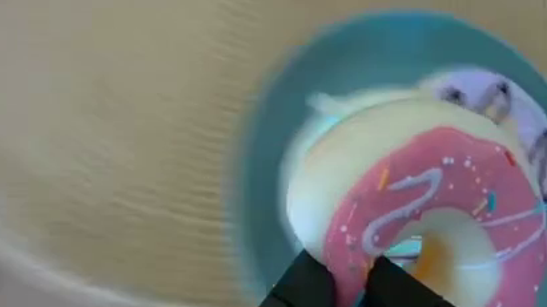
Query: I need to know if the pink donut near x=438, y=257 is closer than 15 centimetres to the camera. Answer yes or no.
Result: yes
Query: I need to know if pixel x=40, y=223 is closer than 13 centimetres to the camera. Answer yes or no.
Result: no
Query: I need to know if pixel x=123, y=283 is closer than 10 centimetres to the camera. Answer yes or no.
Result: no
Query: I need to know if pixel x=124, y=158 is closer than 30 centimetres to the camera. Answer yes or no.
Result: yes
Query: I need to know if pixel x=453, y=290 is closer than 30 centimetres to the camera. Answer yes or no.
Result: yes
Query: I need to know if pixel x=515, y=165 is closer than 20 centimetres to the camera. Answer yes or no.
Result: yes
